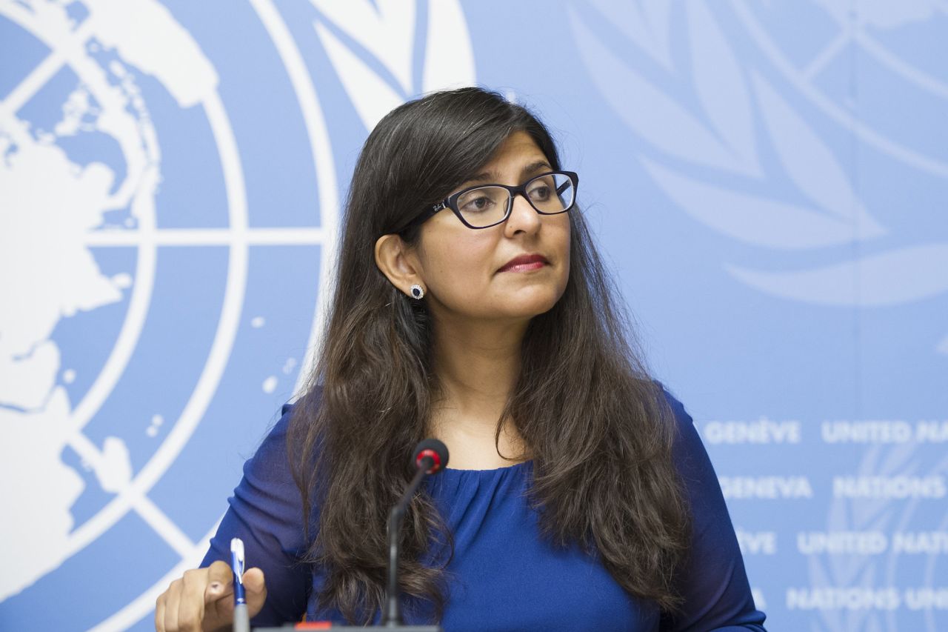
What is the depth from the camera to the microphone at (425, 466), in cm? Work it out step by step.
Edges: (438, 439), (384, 626)
Real span across the view ≈ 16.5 cm
Span in pixels = √((438 - 384)² + (626 - 439)²) = 195 px
Focal length ≈ 5160 px
Depth = focal length · real span / span in pixels = 5160 · 16.5 / 195 = 436.6 cm
